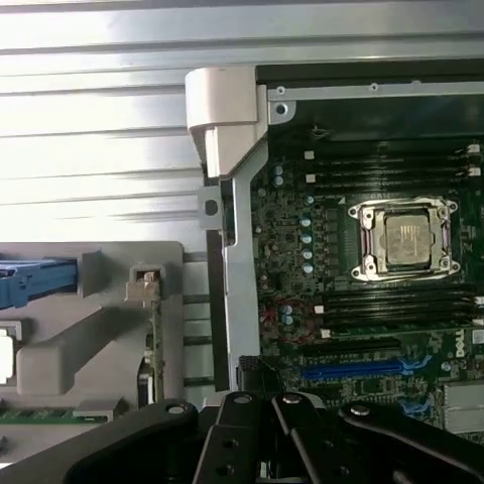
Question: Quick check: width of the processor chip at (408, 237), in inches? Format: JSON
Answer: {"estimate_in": 1.7}

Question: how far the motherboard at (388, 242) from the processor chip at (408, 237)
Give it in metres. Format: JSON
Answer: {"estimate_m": 0.019}

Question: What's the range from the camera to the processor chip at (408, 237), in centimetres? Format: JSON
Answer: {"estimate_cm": 35.8}

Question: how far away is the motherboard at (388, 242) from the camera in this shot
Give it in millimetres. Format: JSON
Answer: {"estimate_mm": 357}

